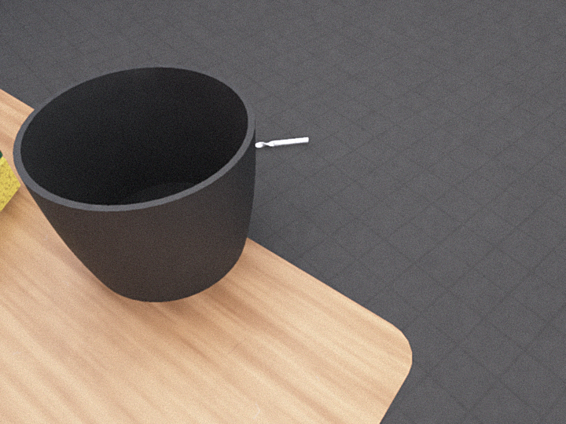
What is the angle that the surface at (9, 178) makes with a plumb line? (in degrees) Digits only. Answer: 0
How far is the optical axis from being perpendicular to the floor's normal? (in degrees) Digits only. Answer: 48
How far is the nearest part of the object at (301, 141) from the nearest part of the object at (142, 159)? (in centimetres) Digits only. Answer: 3.1
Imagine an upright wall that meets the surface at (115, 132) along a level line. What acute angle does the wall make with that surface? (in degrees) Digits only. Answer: 6
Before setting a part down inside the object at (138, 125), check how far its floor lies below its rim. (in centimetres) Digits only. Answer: 6.7
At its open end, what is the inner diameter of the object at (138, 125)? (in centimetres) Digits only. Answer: 8.8
